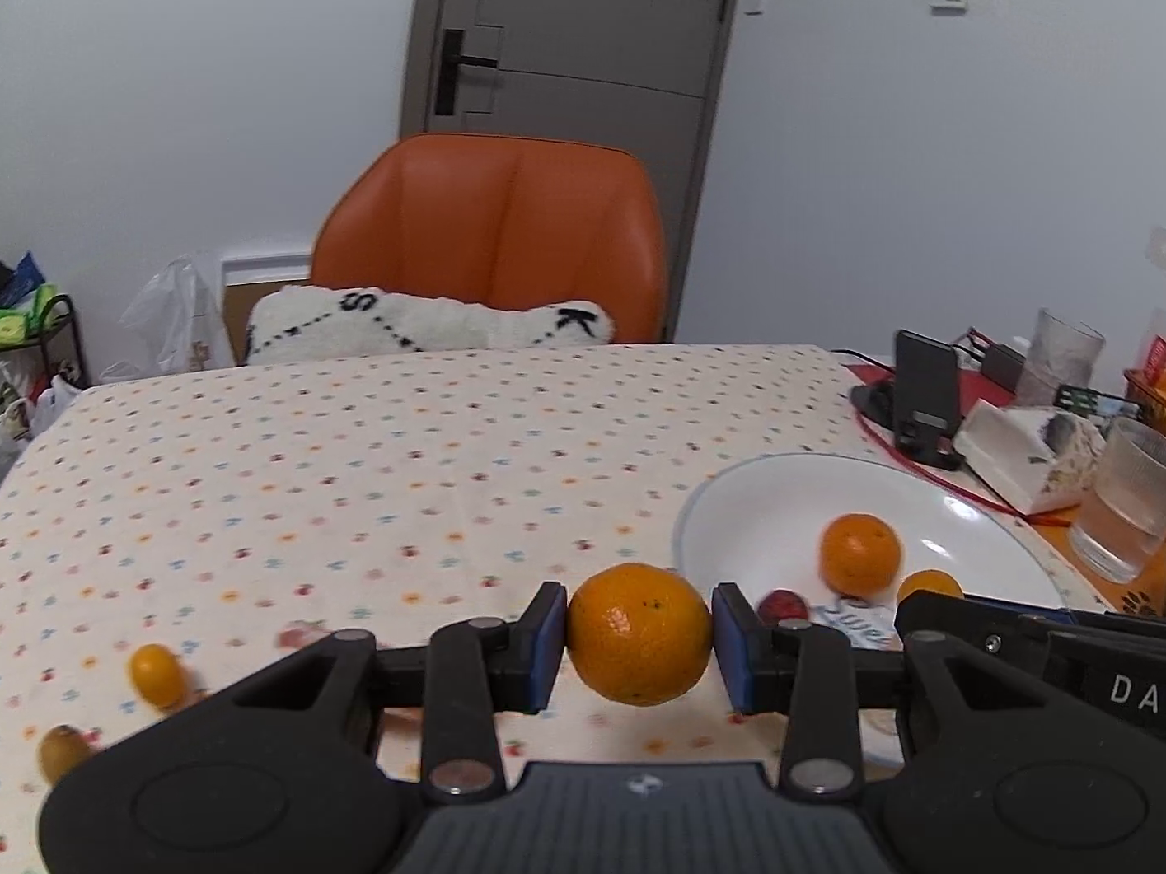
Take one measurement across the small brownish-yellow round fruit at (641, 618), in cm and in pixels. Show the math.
Real size: about 3.4 cm
Opposite edges: (627, 704), (650, 566)
Size in pixels = sqrt((650 - 627)^2 + (704 - 566)^2) = 140 px
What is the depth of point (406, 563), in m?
0.274
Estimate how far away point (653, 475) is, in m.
0.372
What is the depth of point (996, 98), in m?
0.798
